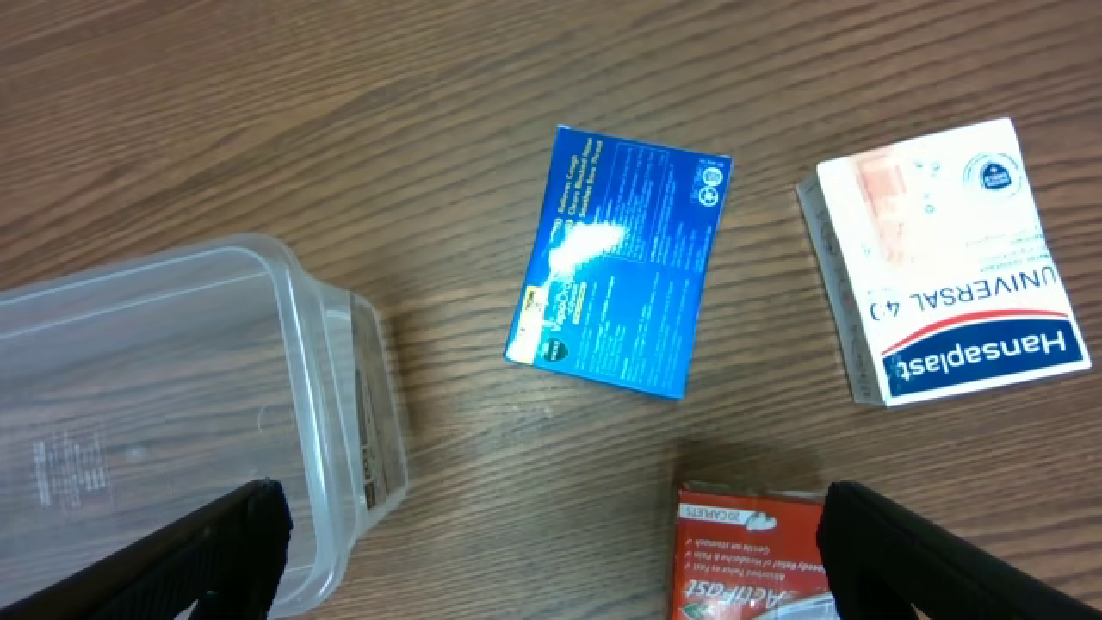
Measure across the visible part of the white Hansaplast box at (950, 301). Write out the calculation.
True size ~ 10.7 cm
Edges: (906, 141), (975, 390)
Size in pixels = sqrt((975 - 906)**2 + (390 - 141)**2) = 258 px
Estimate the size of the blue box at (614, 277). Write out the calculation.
True size ~ 11.0 cm
Edges: (593, 379), (643, 143)
Size in pixels = sqrt((643 - 593)**2 + (379 - 143)**2) = 241 px
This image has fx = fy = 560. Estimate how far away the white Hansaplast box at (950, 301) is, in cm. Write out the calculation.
Distance = focal length * true size / size in pixels = 560 * 10.7 / 258 = 23.2 cm
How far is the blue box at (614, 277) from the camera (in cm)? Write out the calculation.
Distance = focal length * true size / size in pixels = 560 * 11.0 / 241 = 25.6 cm
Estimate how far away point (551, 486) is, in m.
0.275
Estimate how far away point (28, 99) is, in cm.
33.4
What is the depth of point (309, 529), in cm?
28.4
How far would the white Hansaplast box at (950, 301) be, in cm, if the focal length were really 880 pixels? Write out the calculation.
Distance = focal length * true size / size in pixels = 880 * 10.7 / 258 = 36.5 cm
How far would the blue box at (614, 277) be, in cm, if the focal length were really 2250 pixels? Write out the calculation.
Distance = focal length * true size / size in pixels = 2250 * 11.0 / 241 = 102.7 cm
